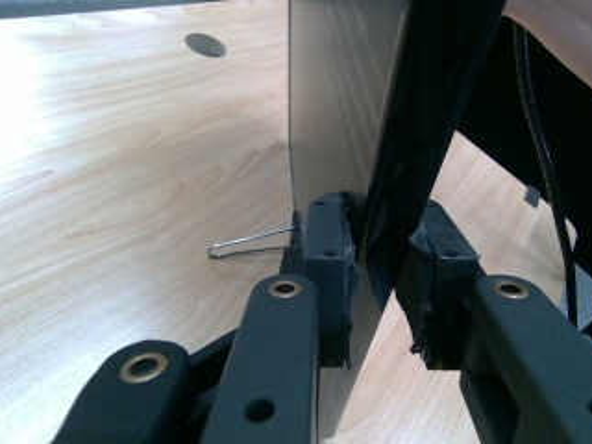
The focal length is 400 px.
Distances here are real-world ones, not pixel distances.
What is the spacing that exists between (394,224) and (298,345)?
39mm

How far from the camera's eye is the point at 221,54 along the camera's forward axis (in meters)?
0.500

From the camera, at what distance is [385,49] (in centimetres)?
7.2

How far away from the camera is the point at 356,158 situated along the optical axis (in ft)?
0.320

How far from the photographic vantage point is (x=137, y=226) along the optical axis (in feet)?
1.032

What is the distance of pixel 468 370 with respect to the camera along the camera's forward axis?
76 mm

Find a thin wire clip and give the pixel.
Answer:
(248, 243)

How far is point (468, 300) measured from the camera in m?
0.076

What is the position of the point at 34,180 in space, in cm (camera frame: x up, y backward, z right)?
(3.1, -31.0, -19.0)

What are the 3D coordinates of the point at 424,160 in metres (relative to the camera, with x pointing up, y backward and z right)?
(0.012, -0.077, 0.025)

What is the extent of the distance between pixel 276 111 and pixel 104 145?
19.0cm

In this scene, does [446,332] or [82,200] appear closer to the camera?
[446,332]

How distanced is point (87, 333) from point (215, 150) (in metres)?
0.199

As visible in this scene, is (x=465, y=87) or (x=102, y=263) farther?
(x=102, y=263)

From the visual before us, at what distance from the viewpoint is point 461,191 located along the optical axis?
49.6 centimetres

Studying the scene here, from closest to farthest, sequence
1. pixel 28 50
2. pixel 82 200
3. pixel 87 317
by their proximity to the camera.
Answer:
pixel 87 317
pixel 82 200
pixel 28 50

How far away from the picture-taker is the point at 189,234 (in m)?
0.326

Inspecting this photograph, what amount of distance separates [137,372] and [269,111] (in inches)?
16.77
